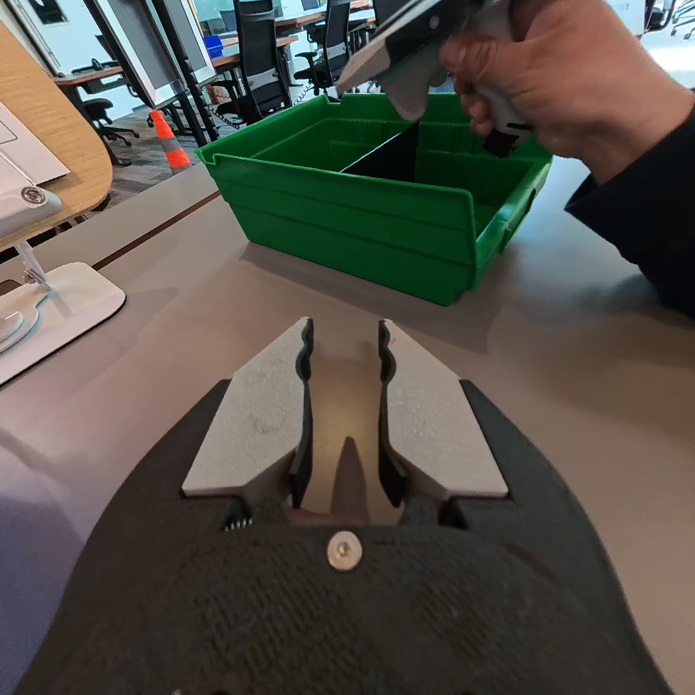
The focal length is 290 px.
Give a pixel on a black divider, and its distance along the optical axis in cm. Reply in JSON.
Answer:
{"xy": [387, 158], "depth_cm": 31.6}

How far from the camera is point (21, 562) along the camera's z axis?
0.167 metres

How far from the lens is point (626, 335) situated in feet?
0.701

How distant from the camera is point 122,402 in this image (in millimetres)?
231

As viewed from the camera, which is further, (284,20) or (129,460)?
(284,20)

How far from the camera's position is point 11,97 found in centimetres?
21.6

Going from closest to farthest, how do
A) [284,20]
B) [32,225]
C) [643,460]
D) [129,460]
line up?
[643,460], [129,460], [32,225], [284,20]

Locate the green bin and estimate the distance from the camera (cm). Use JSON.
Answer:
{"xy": [349, 233], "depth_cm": 25.1}

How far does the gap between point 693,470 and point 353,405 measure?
188 mm

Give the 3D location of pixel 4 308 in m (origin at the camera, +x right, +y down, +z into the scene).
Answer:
(-0.387, -0.044, 0.329)

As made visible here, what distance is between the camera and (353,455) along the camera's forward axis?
0.182 metres

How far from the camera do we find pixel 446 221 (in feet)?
0.615

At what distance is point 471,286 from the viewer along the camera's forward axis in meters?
0.218

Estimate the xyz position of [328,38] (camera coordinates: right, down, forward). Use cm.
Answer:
(-18.4, -299.5, 282.7)

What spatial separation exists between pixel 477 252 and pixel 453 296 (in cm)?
3.8

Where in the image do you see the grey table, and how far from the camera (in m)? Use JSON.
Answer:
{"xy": [526, 376], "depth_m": 0.202}

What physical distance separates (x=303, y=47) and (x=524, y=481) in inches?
268.31

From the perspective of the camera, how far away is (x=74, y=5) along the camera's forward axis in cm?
420.2

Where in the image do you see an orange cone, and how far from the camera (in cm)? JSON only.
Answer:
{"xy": [171, 143], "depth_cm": 150.0}

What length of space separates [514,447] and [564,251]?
11.56 inches

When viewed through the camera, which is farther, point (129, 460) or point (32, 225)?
point (32, 225)
